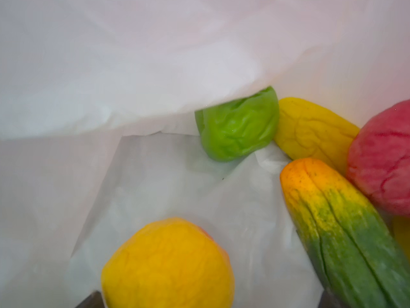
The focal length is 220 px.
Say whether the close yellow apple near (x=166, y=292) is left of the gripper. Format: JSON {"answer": true}
